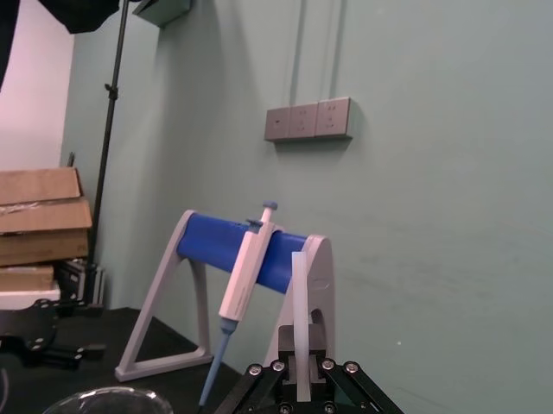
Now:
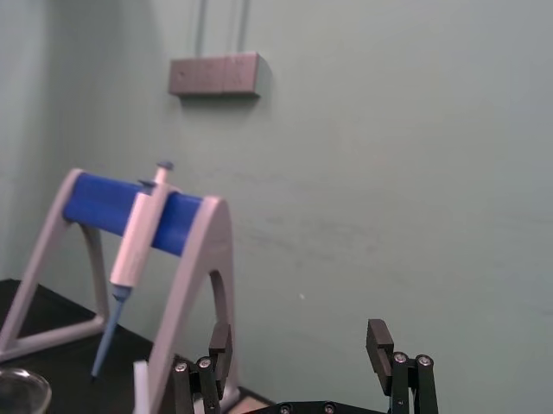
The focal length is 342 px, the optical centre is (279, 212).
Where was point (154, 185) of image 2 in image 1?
[260, 224]
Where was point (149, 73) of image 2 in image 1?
[247, 123]
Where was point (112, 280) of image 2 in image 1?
[221, 313]
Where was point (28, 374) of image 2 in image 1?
[154, 396]
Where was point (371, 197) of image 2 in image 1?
[477, 238]
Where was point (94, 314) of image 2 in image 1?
[197, 346]
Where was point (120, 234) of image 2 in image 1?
[228, 270]
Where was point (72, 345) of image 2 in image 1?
[177, 373]
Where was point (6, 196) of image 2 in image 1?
[125, 234]
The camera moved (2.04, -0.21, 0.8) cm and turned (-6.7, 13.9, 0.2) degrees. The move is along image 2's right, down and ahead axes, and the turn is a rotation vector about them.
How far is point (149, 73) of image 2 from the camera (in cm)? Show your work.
Same point in image 1: (247, 123)
Lens distortion: small
Corrected for the turn = (247, 123) rotated by (6.7, -13.9, -0.2) degrees = (156, 72)
Shift in x = 156 - 149 = 7 px, too small to triangulate
Depth by eye ≈ 94.5 cm
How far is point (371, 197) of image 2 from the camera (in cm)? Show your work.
Same point in image 1: (477, 238)
Lens distortion: small
Corrected for the turn = (477, 238) rotated by (6.7, -13.9, -0.2) degrees = (378, 197)
Shift in x = 378 - 371 = 7 px, too small to triangulate
Depth by eye ≈ 67.1 cm
